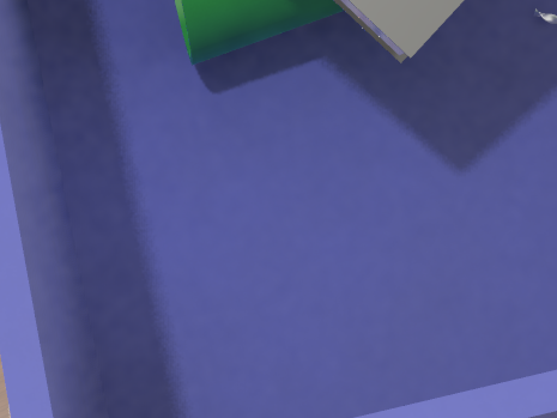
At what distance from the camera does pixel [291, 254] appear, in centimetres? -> It's about 54.5cm away.
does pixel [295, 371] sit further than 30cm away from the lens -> yes
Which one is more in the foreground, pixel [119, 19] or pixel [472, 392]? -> It looks like pixel [472, 392] is nearer.
